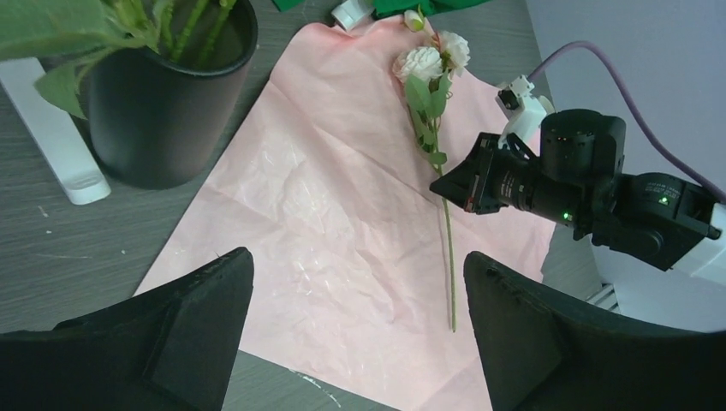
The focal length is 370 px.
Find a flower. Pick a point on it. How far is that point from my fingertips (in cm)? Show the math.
Where the fingertips would meet: at (356, 252), depth ≈ 14.9 cm
Flower: at (417, 62), depth ≈ 51.3 cm
Forward = object depth - fingertip depth = 51.3 - 14.9 = 36.4 cm
Right of the fingertips ≈ 7.8 cm
Down from the fingertips ≈ -22.0 cm
Total distance = sqrt(forward^2 + right^2 + down^2) = sqrt(36.4^2 + 7.8^2 + (-22.0)^2) = 43.2 cm
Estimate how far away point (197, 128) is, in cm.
24.5
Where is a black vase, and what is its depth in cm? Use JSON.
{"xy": [159, 103], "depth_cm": 20.4}
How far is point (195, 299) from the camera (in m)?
0.096
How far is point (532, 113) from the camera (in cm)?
42.3
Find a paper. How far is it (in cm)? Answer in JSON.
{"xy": [313, 196], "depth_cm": 43.4}
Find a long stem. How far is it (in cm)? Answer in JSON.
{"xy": [180, 47], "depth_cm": 21.3}
